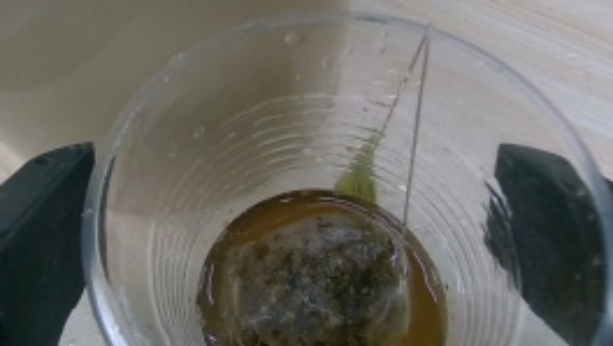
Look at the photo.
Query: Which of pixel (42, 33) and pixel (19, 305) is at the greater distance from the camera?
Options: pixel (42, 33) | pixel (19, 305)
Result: pixel (42, 33)
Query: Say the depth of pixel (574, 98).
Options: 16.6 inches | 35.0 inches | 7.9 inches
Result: 7.9 inches
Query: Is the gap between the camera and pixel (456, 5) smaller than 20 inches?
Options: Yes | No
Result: Yes
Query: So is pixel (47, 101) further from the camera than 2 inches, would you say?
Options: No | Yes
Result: Yes
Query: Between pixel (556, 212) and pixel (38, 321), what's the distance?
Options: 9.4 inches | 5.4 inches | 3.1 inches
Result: 3.1 inches
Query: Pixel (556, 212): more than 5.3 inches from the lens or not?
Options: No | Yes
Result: No
